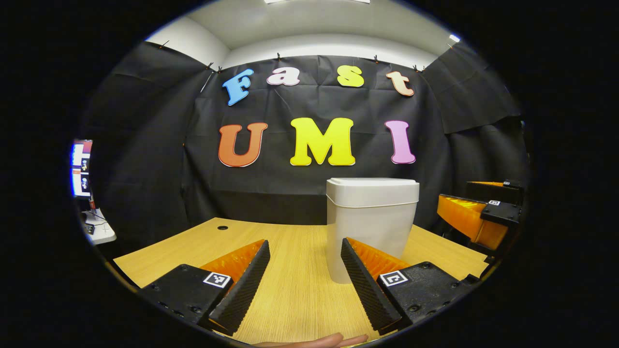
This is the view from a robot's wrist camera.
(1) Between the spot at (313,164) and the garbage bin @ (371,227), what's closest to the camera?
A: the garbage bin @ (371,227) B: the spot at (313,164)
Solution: A
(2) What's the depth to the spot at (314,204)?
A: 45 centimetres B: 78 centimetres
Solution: B
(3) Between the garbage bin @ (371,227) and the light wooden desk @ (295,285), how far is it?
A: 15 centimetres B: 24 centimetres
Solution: B
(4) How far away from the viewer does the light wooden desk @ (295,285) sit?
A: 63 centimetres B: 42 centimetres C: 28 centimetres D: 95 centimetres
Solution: C
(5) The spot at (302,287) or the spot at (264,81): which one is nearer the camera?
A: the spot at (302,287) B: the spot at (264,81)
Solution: A
